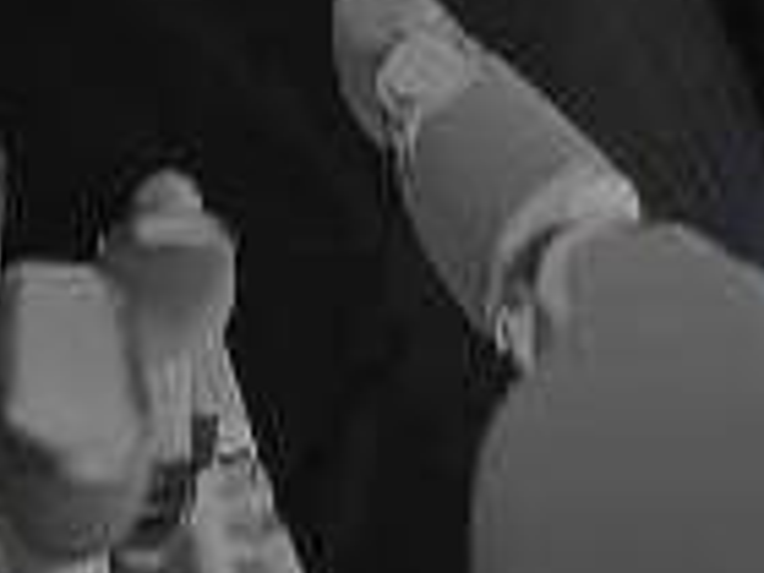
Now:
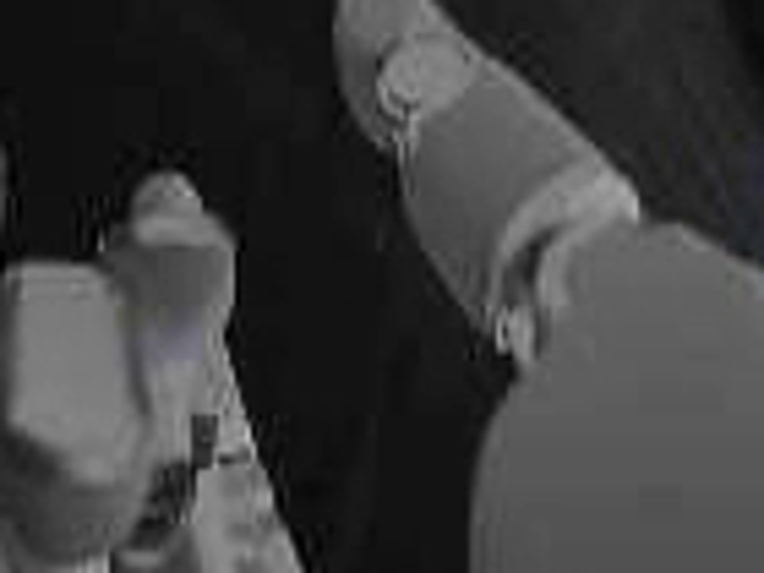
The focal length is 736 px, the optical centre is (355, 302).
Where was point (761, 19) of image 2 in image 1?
[755, 18]
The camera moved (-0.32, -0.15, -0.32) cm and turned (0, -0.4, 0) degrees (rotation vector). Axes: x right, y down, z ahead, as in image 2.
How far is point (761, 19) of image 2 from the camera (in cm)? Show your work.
Same point in image 1: (755, 18)
Lens distortion: too large to triangulate
Depth by eye: about 228.9 cm
